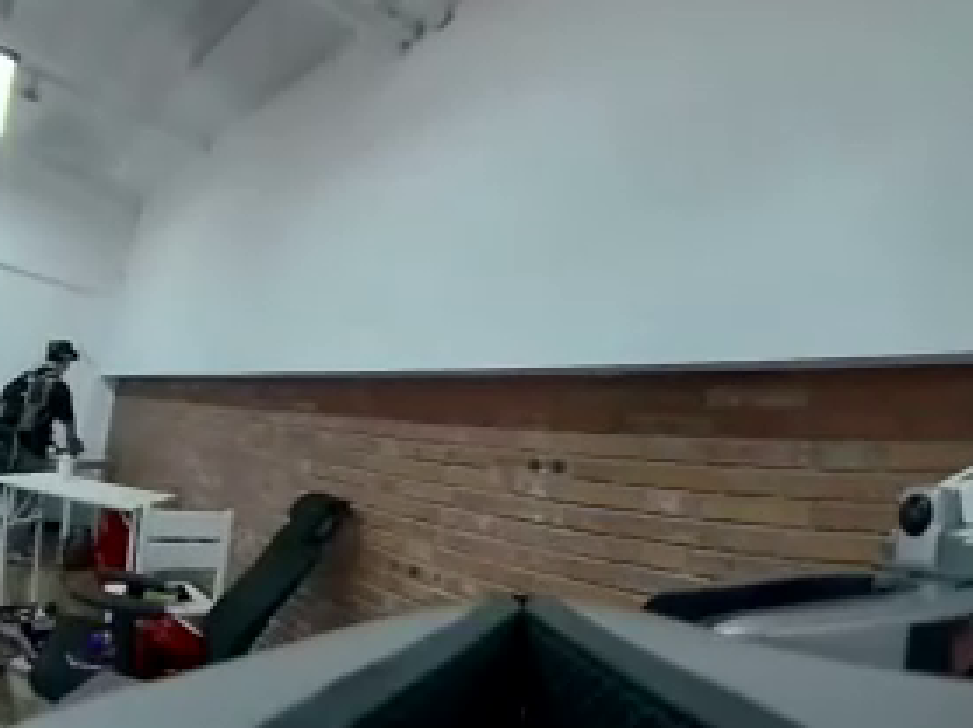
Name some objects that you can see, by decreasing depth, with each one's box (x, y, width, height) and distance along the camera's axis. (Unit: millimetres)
- white chair: [133, 508, 101, 90], 1862 mm
- black office chair: [32, 494, 322, 206], 1265 mm

